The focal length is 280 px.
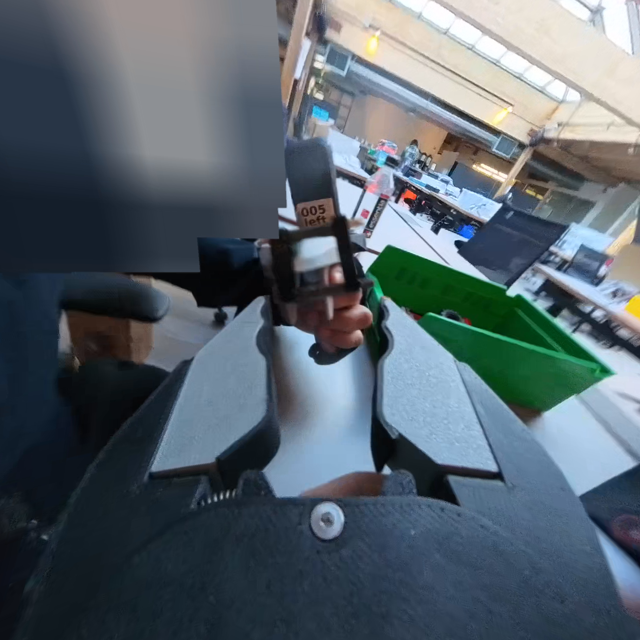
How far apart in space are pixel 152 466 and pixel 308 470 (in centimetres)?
18.6

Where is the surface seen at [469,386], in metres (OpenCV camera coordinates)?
(0.044, 0.020, 0.082)

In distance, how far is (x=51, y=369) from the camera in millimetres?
260

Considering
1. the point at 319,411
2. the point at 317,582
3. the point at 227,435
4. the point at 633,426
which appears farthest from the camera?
the point at 633,426

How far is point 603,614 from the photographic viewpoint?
41 millimetres

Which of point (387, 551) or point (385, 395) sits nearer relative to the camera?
point (387, 551)

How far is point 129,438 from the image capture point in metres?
0.07

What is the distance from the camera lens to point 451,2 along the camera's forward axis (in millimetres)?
3862

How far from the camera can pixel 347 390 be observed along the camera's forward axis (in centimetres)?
31.2

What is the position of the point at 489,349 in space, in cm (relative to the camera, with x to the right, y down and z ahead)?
(19.7, 3.5, 32.3)

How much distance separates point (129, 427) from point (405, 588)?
0.07 m

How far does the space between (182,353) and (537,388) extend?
1267 mm

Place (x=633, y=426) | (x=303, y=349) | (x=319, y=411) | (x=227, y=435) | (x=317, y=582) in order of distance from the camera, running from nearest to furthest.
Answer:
(x=317, y=582), (x=227, y=435), (x=319, y=411), (x=303, y=349), (x=633, y=426)

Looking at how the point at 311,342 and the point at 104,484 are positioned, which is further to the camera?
the point at 311,342

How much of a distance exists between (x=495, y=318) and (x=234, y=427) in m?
0.59

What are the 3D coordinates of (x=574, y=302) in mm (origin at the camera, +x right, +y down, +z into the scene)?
(1686, -112, 1833)

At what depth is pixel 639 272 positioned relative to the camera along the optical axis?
1.55 meters

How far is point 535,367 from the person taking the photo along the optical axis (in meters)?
0.34

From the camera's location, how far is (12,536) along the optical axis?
20.8 cm

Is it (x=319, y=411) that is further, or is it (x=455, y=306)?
(x=455, y=306)

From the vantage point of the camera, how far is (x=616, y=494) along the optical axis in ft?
0.79

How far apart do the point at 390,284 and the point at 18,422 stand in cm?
47.5

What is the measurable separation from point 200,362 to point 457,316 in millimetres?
481
